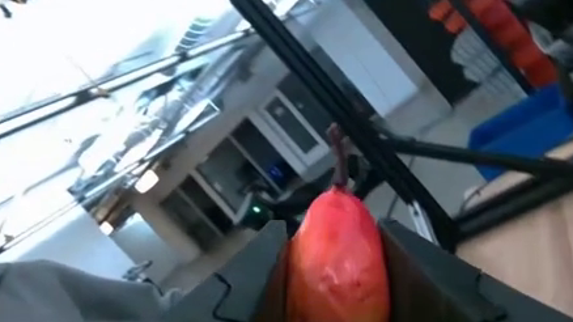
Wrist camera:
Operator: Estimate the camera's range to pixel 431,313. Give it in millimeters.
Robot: 71mm
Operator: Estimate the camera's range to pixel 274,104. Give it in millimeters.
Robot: 5596mm
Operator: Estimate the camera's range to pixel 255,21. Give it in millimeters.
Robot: 705mm
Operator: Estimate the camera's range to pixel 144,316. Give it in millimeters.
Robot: 713mm
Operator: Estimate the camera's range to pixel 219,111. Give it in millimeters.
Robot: 5624mm
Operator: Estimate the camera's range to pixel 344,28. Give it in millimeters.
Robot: 5360mm
